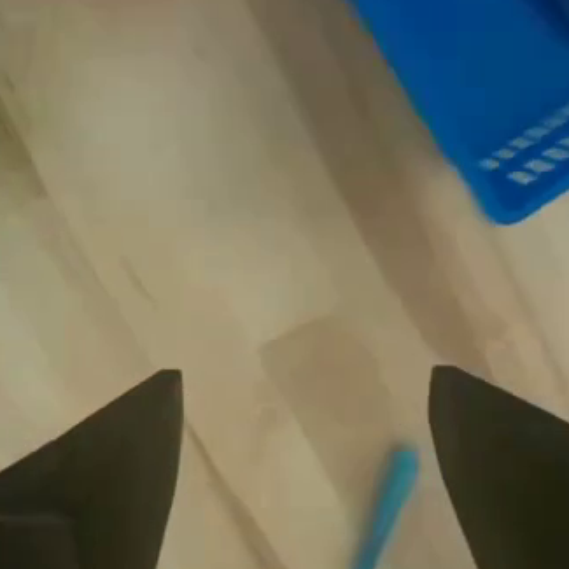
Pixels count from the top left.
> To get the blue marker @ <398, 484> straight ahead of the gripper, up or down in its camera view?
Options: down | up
down
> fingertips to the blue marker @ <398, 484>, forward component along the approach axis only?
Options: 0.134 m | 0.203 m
0.134 m
